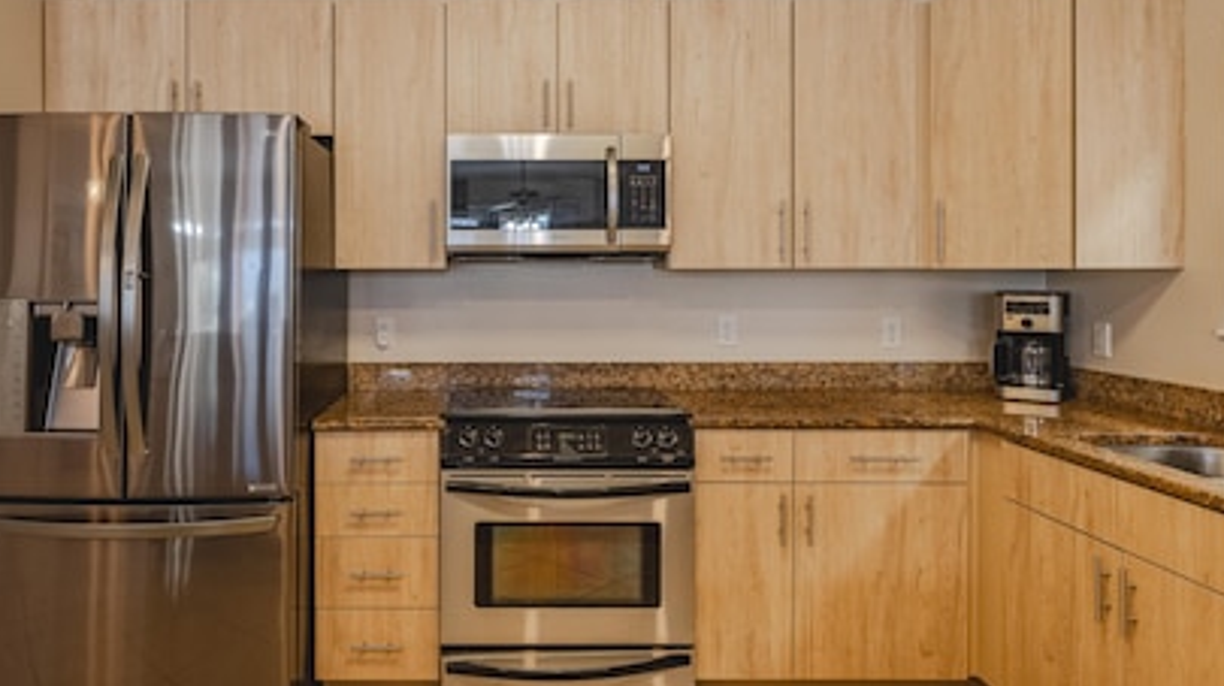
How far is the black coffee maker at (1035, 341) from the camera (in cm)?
278.7
